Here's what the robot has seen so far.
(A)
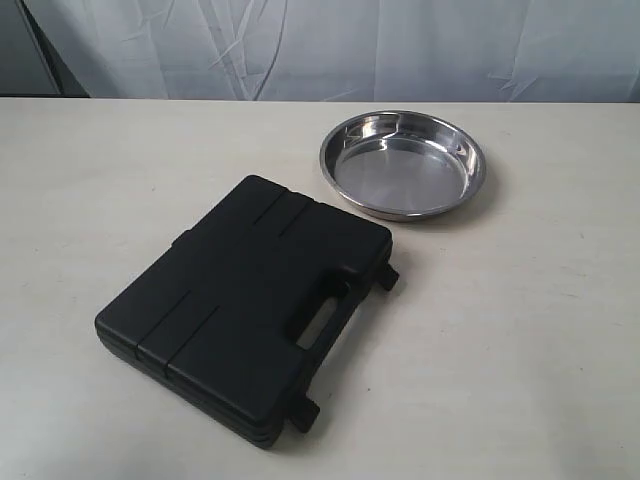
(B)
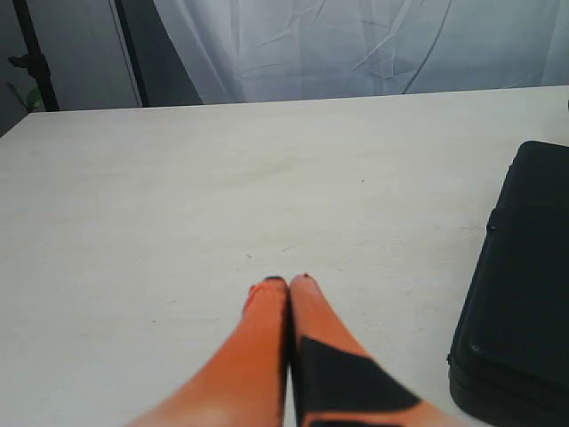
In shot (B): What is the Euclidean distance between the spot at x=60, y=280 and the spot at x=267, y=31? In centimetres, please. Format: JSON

{"value_cm": 54.7}

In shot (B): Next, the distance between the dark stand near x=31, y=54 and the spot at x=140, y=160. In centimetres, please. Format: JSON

{"value_cm": 39.4}

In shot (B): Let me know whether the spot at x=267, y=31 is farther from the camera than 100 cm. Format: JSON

{"value": false}

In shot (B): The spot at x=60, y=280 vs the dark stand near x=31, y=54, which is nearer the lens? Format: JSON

{"value": "spot at x=60, y=280"}

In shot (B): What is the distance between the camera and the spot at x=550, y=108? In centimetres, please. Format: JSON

{"value_cm": 63.2}

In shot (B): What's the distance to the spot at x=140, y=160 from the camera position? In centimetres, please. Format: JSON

{"value_cm": 56.8}

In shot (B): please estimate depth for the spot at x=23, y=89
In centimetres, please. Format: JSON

{"value_cm": 97.3}

